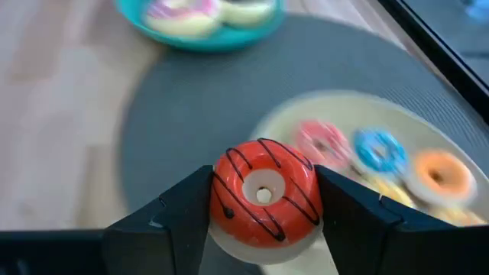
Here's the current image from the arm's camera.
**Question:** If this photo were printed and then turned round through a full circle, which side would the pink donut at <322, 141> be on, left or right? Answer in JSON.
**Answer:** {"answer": "right"}

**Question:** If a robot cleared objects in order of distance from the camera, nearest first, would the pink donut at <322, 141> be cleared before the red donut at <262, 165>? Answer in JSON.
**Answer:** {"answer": "no"}

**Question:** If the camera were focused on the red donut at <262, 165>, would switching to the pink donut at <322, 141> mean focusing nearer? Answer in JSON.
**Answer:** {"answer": "no"}

